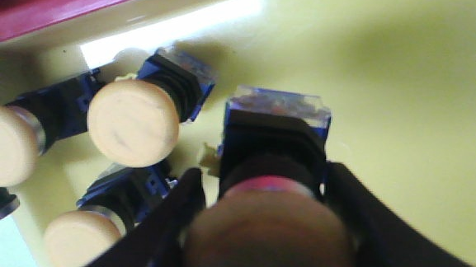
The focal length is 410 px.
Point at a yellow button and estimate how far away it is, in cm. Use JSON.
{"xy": [133, 114], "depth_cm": 16.3}
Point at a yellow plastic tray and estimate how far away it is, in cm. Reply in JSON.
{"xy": [391, 17], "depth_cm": 21.8}
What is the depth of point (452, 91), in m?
0.225
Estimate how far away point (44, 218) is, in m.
0.249
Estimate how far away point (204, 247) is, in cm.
7.9
